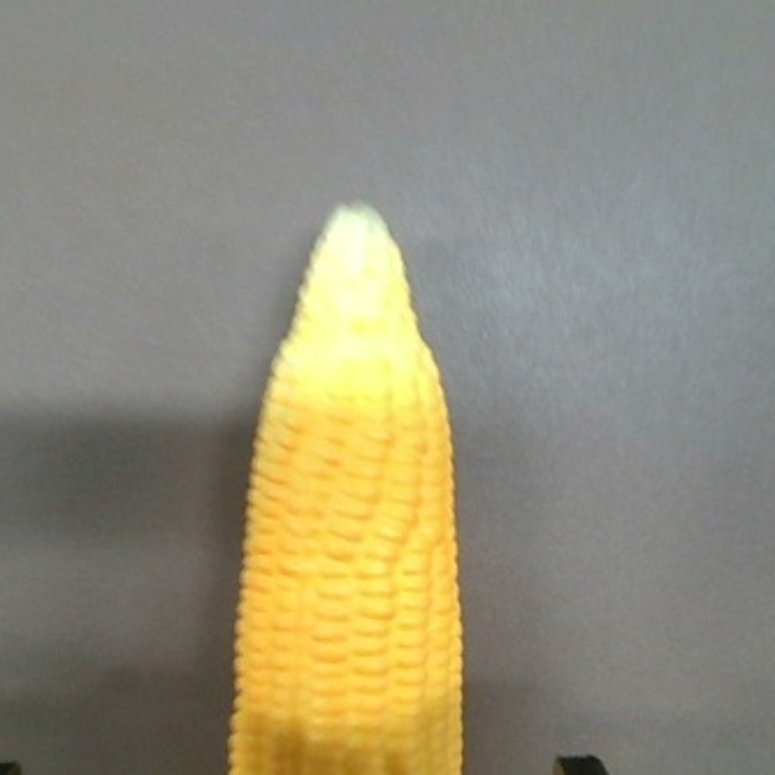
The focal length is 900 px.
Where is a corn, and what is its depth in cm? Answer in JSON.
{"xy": [349, 734], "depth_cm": 17.3}
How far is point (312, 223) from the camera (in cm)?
20.4
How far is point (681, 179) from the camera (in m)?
0.203
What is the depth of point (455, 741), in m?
0.187
